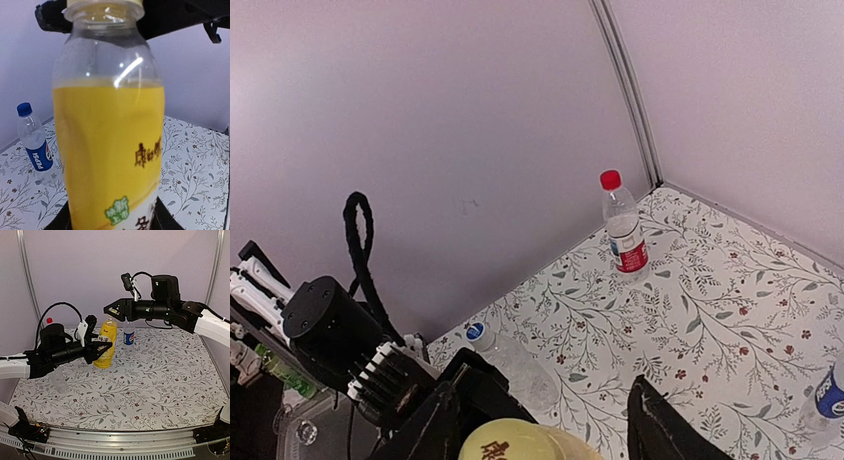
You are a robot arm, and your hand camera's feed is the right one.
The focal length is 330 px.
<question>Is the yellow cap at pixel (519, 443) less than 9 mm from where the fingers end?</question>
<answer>no</answer>
